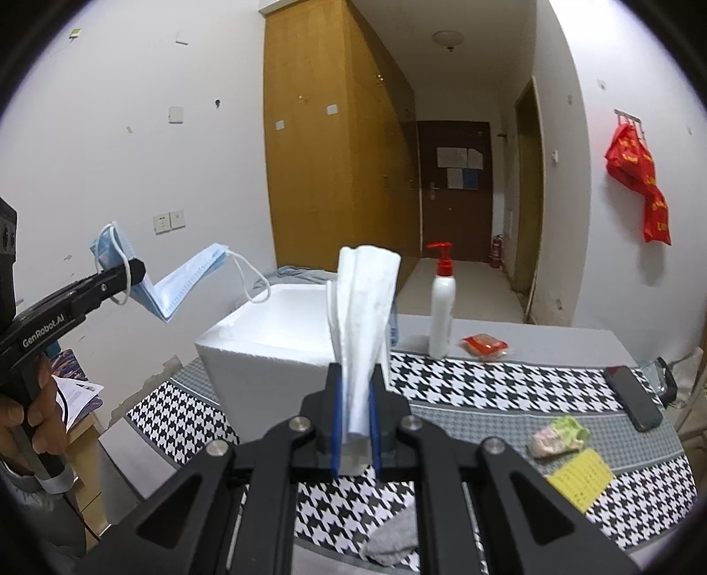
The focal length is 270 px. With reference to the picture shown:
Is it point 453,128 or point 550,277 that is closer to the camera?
point 550,277

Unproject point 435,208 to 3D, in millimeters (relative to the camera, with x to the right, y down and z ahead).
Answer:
(1169, -1316, 3600)

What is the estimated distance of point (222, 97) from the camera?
3.460 ft

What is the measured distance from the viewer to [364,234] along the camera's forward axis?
5.386ft

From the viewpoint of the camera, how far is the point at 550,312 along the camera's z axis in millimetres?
1461

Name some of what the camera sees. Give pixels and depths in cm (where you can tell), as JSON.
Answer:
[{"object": "mask", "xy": [186, 283], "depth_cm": 20.2}, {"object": "folded white tissue", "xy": [364, 300], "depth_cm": 13.1}, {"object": "yellow sponge cloth", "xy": [581, 478]}, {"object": "houndstooth tablecloth", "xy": [485, 389], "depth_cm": 37.0}, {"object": "box", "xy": [264, 340]}, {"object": "pump bottle", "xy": [442, 305], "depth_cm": 41.9}]

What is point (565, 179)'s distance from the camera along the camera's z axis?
111.9 cm

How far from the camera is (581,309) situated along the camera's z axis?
1.06 meters

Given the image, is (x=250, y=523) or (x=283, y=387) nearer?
(x=250, y=523)

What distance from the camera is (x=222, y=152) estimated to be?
1.18 m

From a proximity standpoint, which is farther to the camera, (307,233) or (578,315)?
(307,233)

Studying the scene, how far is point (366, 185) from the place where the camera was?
5.244 ft

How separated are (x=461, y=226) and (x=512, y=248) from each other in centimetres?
101.6

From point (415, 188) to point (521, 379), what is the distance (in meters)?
3.33

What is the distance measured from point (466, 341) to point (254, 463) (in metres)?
0.48

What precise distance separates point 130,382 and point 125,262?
3.717 feet

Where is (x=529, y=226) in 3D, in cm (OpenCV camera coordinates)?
(176.8, -75.0, 224.3)

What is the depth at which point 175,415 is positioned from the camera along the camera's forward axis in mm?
341
